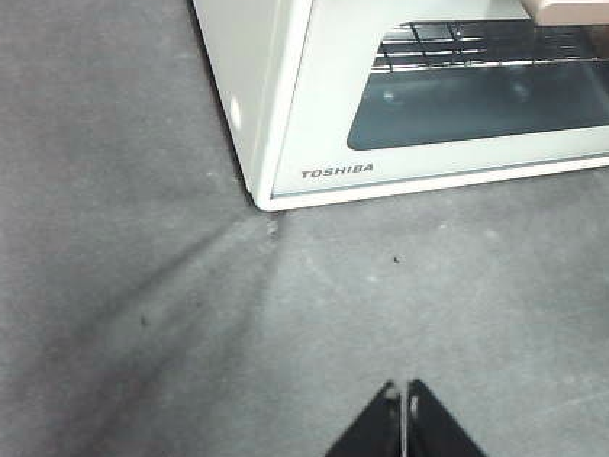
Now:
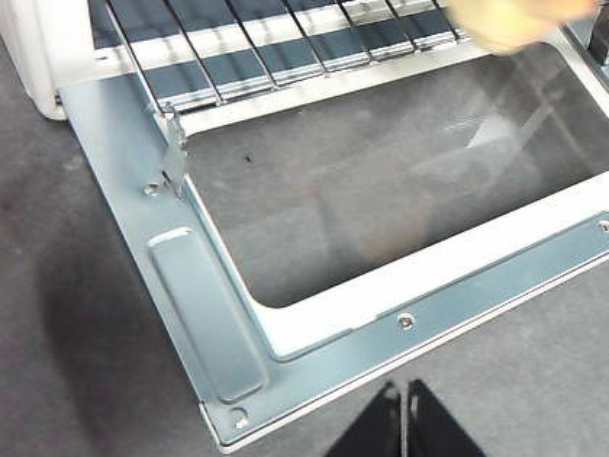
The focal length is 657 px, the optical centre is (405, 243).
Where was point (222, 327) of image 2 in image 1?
hidden
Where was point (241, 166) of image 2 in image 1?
[390, 265]
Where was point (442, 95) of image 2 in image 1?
[561, 223]
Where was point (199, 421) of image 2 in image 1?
out of view
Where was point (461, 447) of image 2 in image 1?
on the gripper
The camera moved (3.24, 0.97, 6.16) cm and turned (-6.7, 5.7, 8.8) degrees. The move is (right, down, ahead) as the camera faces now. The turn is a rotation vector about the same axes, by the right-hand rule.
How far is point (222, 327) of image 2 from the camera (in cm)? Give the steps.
Match in image 1: hidden, so can't triangulate
Estimated depth ≈ 24.5 cm
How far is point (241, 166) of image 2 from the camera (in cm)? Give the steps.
Match in image 1: (390, 265)
Lens distortion: small
Without the rotation = (390, 265) rotated by (6.7, -5.7, -8.8) degrees = (322, 195)
Shift in x = 322 - 241 = 81 px
Pixels from centre = 322 - 405 = -83 px
Depth = (focal length * move right - pixels from centre * move ahead) / shift = (657 * 3.24 - (-83) * 6.16) / 81 = (2128.68 - (-511.28)) / 81 = 2639.96 / 81 = 32.6 cm
